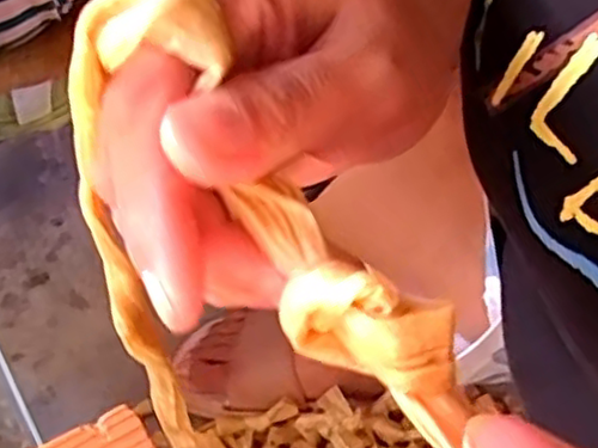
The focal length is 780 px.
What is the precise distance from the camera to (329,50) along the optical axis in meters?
0.181

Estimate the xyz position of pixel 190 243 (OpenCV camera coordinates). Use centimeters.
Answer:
(-2.2, 0.4, 15.4)

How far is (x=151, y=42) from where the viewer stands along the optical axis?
15.9 centimetres

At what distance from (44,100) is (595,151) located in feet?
1.586

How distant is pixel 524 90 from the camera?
269mm

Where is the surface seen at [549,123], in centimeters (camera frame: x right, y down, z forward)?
(8.0, -3.2, 26.4)

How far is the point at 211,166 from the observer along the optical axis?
0.495 ft

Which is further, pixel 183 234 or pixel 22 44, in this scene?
pixel 22 44

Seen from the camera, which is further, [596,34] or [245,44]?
[596,34]

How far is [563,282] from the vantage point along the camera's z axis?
0.278 metres

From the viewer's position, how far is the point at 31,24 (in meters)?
0.588

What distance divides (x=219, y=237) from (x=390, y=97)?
0.052 m

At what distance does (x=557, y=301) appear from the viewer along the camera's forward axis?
283 millimetres

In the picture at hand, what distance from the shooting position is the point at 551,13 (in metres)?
0.255

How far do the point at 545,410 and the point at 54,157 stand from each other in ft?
2.093

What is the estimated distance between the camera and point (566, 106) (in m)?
0.258

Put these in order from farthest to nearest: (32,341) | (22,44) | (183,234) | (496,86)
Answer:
1. (32,341)
2. (22,44)
3. (496,86)
4. (183,234)

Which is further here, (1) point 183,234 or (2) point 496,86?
(2) point 496,86

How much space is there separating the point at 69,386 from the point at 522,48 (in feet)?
1.936

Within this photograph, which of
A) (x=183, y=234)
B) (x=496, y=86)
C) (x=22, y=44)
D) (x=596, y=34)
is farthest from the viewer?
(x=22, y=44)

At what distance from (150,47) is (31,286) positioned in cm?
66.2

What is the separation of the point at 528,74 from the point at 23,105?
1.547 feet

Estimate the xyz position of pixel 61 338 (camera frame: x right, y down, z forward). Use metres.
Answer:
(-0.234, 0.113, 0.746)
